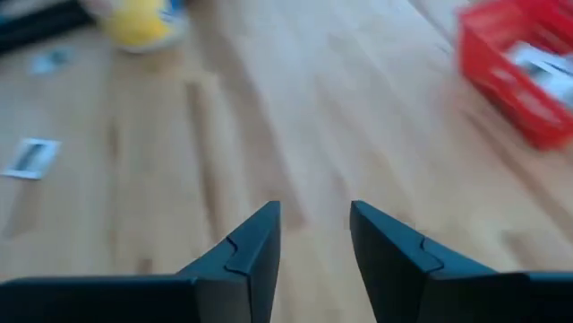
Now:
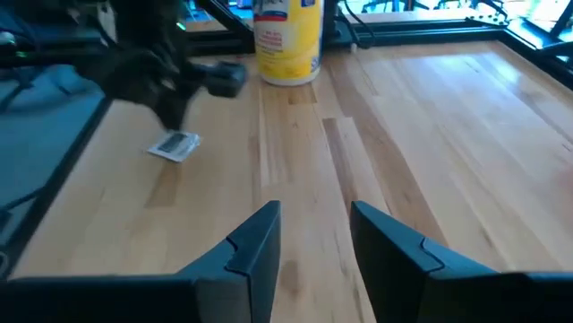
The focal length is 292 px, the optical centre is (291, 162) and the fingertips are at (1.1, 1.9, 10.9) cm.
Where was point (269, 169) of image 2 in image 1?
[129, 162]
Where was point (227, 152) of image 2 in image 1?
[86, 154]
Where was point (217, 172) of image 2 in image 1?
[76, 181]
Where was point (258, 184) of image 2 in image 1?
[117, 184]
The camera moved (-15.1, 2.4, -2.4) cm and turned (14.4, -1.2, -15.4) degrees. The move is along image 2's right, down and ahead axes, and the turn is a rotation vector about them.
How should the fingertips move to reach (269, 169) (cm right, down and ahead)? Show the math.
Match in image 1: (129, 162)
Lens distortion: small
With the camera's turn undone = (129, 162) rotated by (-14.4, 1.2, 15.4) degrees = (131, 192)
Shift in x = 131 - 269 = -138 px
Pixels from centre = 131 - 291 = -160 px
Depth = (focal length * move right - pixels from centre * move ahead) / shift = (292 * (-15.1) - (-160) * (-2.4)) / (-138) = (-4409.2 - 384) / (-138) = -4793.2 / (-138) = 34.7 cm
Right of the camera = (x - centre x) * depth / focal length = (269 - 291) * 34.7 / 292 = -2.6 cm
Down from the camera = (y - centre y) * depth / focal length = (169 - 162) * 34.7 / 292 = 0.8 cm
Offset = (right, down, depth) - fingertips = (-2.6, 0.8, 34.7) - (1.1, 1.9, 10.9) = (-3.7, -1.1, 23.8) cm
Between the fingers? no
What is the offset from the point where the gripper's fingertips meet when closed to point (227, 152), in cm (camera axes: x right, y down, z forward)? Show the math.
Match in image 1: (86, 154)
Lens distortion: small
With the camera's turn undone = (86, 154) rotated by (-14.4, 1.2, 15.4) degrees = (94, 174)
Shift in x = 94 - 227 = -133 px
Pixels from centre = 94 - 291 = -197 px
Depth = (focal length * move right - pixels from centre * move ahead) / shift = (292 * (-15.1) - (-197) * (-2.4)) / (-133) = (-4409.2 - 472.8) / (-133) = -4882 / (-133) = 36.7 cm
Right of the camera = (x - centre x) * depth / focal length = (227 - 291) * 36.7 / 292 = -8.0 cm
Down from the camera = (y - centre y) * depth / focal length = (152 - 162) * 36.7 / 292 = -1.3 cm
Offset = (right, down, depth) - fingertips = (-8.0, -1.3, 36.7) - (1.1, 1.9, 10.9) = (-9.1, -3.2, 25.8) cm
Between the fingers? no
